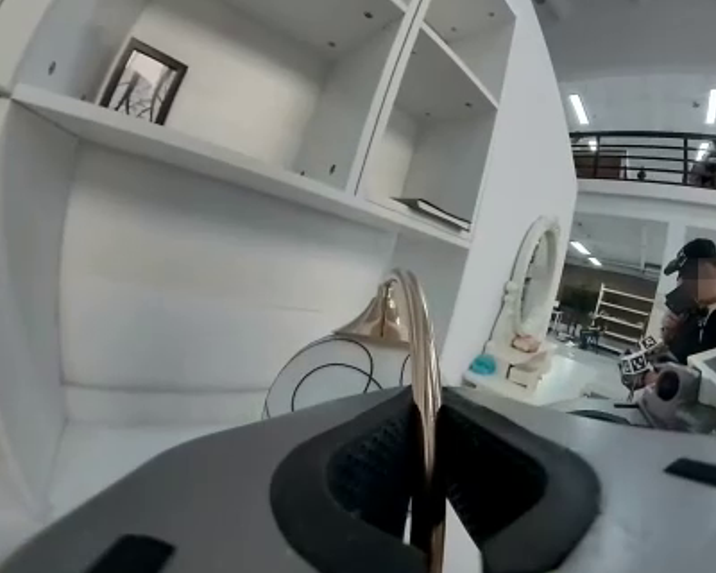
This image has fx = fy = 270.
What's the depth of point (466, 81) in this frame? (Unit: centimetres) About 40.5 centimetres from the camera.
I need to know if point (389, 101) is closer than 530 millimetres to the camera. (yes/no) yes
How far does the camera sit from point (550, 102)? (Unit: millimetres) It's roughly 1056 millimetres from the lens.
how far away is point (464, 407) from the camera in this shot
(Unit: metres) Roughly 0.086 metres.
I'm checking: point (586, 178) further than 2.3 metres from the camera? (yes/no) yes
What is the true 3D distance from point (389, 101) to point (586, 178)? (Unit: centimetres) roughly 445.8 centimetres
